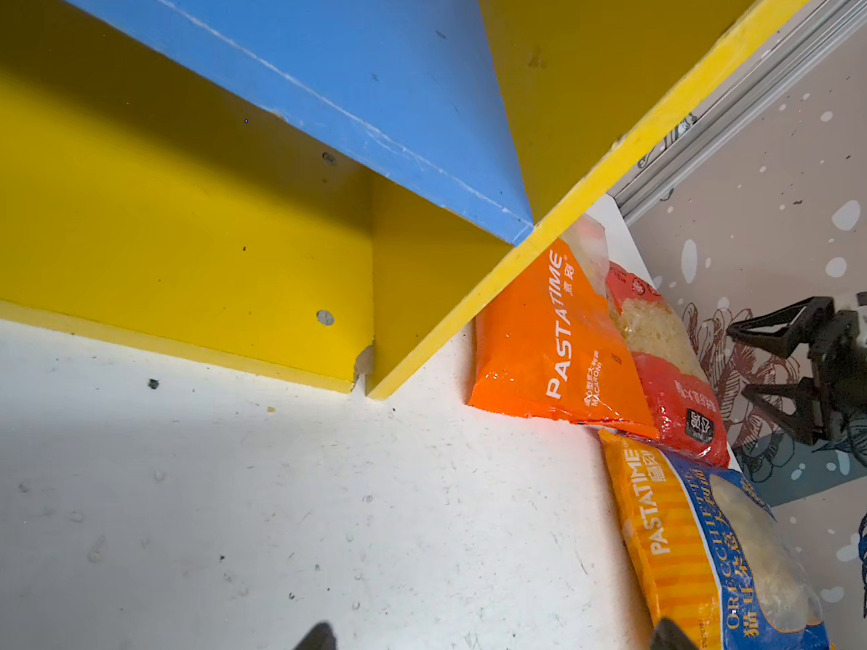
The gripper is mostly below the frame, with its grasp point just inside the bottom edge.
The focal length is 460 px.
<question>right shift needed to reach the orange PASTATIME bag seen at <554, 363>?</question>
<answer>Yes</answer>
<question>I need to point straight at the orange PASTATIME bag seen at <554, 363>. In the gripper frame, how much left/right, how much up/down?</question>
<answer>5.3 cm right, 5.8 cm down</answer>
